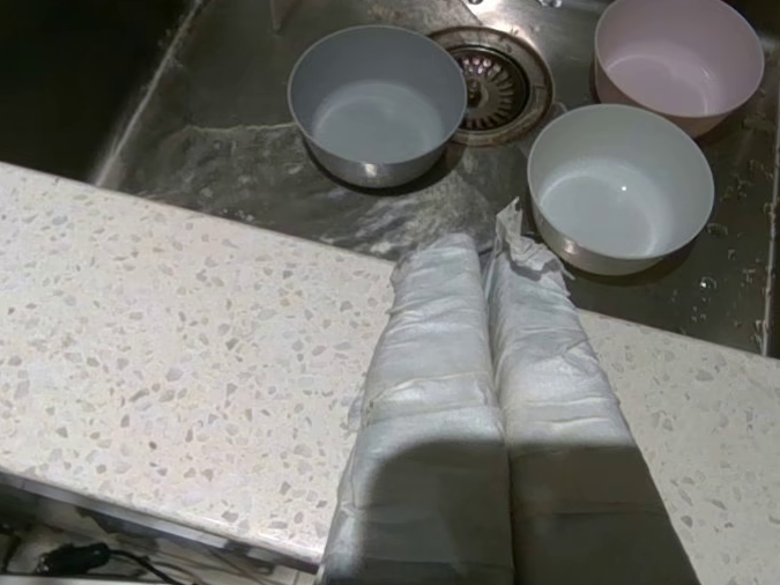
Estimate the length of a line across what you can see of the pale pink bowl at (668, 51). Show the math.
Physical size ≈ 12.6 cm
Edges: (597, 25), (759, 86)
Size in the image = sqrt((759 - 597)^2 + (86 - 25)^2) = 173 px
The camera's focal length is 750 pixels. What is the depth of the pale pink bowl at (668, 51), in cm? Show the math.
Distance = focal length * physical size / size in the image = 750 * 12.6 / 173 = 54.6 cm
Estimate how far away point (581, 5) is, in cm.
59.8
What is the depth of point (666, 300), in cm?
49.4
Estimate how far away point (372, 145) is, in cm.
52.8
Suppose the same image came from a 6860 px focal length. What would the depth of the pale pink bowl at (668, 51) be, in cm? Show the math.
Distance = focal length * physical size / size in the image = 6860 * 12.6 / 173 = 499.6 cm
